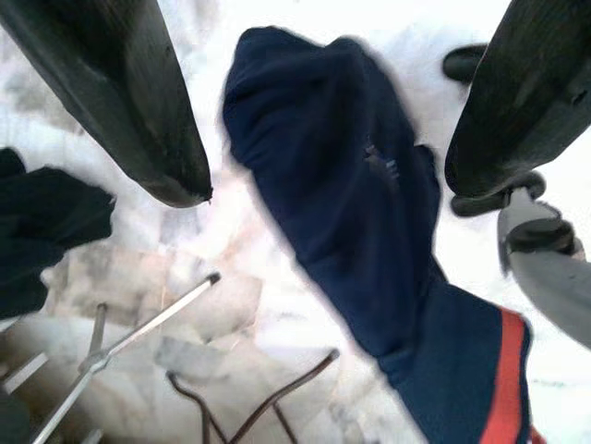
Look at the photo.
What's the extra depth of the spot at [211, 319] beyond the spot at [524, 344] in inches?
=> Approximately 34.2 inches.
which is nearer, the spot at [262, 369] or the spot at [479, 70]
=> The spot at [479, 70].
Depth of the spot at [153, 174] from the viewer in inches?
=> Approximately 2.9 inches.
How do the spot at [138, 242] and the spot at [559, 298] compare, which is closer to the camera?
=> The spot at [559, 298].
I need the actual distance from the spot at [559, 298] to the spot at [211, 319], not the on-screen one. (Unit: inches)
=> Approximately 36.0 inches.
